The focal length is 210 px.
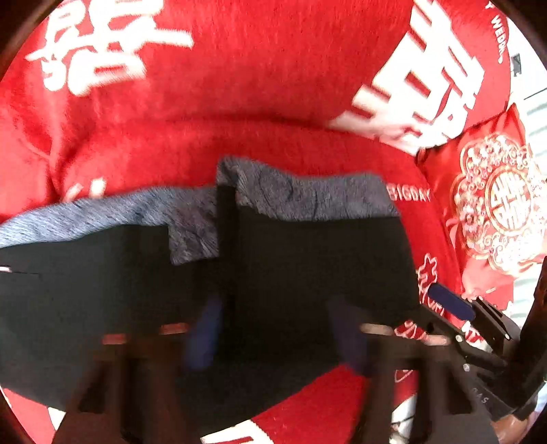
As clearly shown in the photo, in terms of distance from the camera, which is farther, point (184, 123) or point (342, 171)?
point (342, 171)

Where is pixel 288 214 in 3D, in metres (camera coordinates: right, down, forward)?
(0.013, -0.015, 0.190)

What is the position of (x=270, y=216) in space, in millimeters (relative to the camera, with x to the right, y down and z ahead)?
(-2, -13, 187)

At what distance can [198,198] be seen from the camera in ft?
0.604

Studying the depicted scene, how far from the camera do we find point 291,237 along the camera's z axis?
0.183m

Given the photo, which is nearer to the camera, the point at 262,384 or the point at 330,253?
the point at 262,384

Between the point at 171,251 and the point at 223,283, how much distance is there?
0.173ft

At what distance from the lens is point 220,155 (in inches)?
8.33

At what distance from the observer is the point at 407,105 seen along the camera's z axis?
22.1 centimetres

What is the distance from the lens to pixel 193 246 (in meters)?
0.172

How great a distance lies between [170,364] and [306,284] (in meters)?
0.128

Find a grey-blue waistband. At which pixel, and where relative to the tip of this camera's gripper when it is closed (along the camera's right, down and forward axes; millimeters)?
(308, 197), offset (34, -67, 69)

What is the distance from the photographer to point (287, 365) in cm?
14.3

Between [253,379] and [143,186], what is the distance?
19.6 cm

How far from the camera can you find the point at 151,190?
168mm

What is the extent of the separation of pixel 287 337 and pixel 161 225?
14.1cm

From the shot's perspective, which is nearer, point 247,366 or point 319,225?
point 247,366

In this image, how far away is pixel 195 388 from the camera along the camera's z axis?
0.124 m
